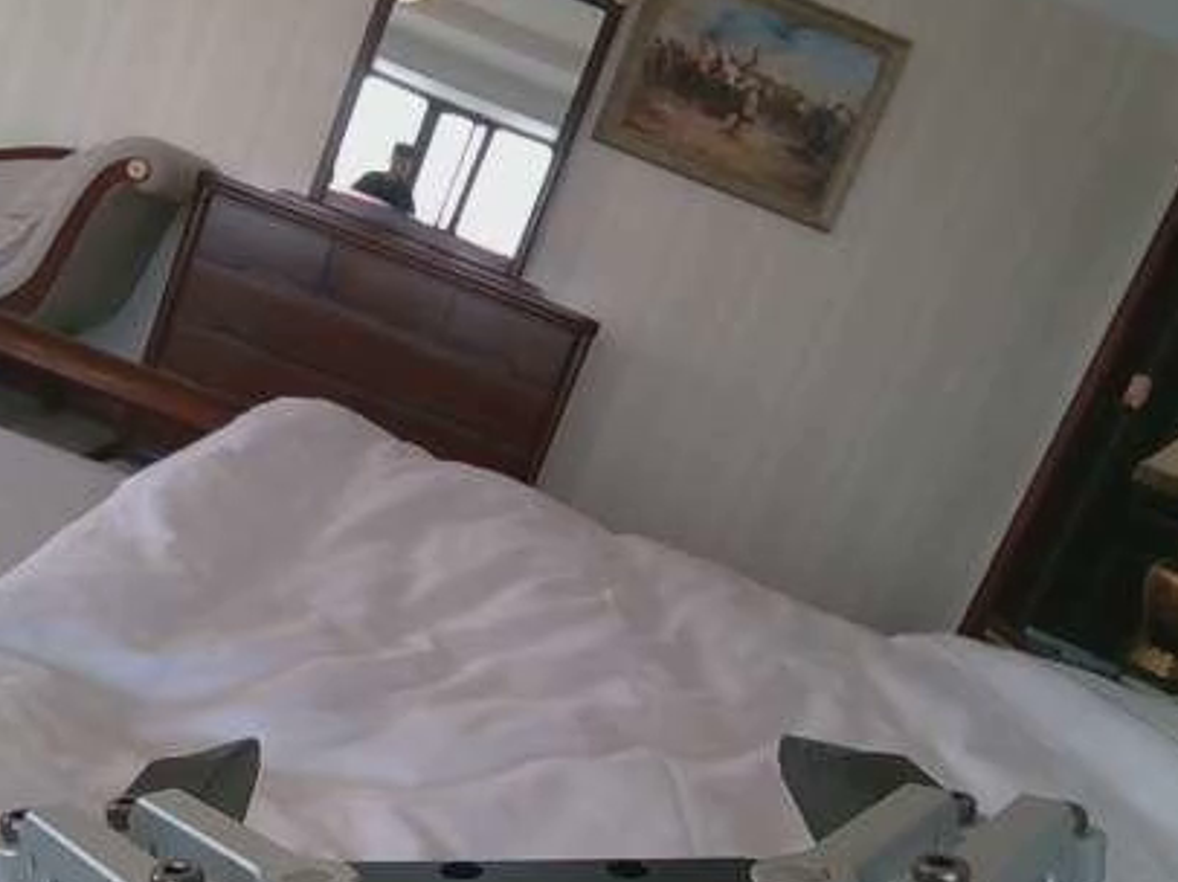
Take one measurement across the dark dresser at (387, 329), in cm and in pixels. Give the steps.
True size ≈ 113.7 cm
Opposite edges: (173, 271), (573, 380)
Apparent size = √((573 - 173)² + (380 - 271)²) = 415 px
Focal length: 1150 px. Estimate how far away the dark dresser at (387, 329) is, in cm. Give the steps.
Depth = focal length × true size / apparent size = 1150 × 113.7 / 415 = 315.1 cm
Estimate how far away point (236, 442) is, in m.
1.227
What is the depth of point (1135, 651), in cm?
254.8
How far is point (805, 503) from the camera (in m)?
3.742
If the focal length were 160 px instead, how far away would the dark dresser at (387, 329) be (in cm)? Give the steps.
Depth = focal length × true size / apparent size = 160 × 113.7 / 415 = 43.8 cm
